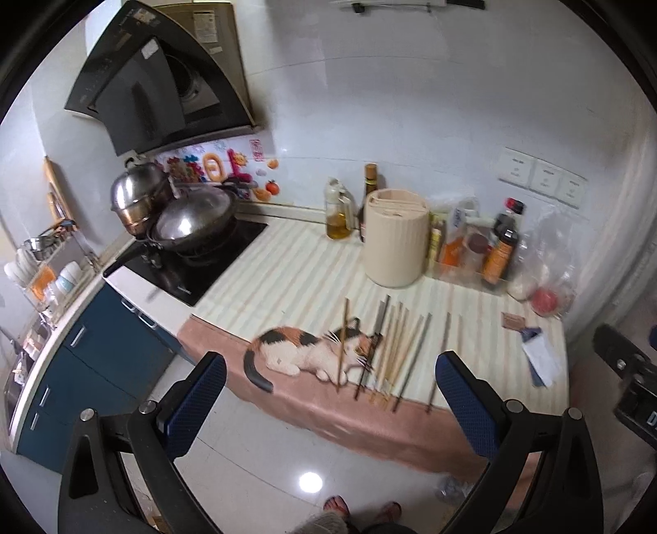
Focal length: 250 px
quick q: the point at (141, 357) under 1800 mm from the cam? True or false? true
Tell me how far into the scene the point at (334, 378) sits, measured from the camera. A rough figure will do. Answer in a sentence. The point at (334, 378) appears at a camera distance of 45 cm.
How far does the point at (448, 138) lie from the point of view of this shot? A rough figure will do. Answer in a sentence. In camera coordinates, the point at (448, 138) has a depth of 47 cm.
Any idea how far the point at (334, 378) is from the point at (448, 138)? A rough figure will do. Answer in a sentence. The straight-line distance between the point at (334, 378) and the point at (448, 138) is 58 cm.
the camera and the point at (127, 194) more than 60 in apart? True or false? false
